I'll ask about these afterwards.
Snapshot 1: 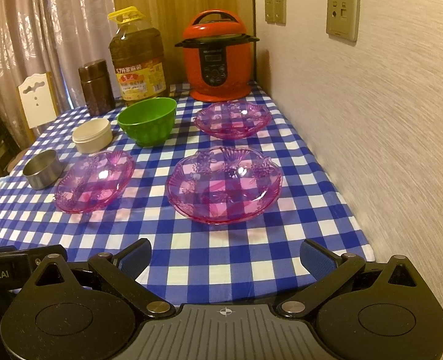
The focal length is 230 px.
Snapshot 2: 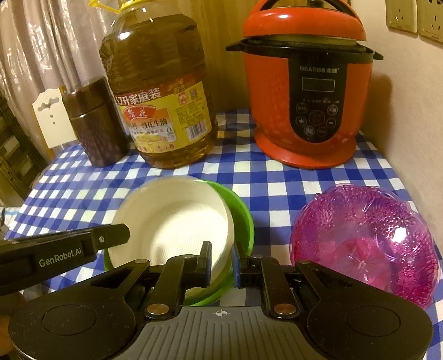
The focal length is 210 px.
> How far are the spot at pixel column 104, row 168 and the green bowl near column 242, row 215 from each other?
39.7 centimeters
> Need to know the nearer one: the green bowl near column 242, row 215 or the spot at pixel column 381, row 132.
the green bowl near column 242, row 215
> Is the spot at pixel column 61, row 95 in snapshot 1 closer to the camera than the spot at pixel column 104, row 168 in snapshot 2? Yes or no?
no
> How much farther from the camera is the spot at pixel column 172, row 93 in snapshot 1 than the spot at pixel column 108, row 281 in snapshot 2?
72.8 centimeters
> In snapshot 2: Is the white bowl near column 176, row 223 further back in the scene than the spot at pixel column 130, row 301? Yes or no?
yes
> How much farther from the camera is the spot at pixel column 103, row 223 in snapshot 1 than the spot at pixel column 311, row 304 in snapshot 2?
27.4 centimeters
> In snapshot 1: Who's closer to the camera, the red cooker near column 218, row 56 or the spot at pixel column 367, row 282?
the spot at pixel column 367, row 282
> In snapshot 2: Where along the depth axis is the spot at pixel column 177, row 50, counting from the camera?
27.6 centimeters
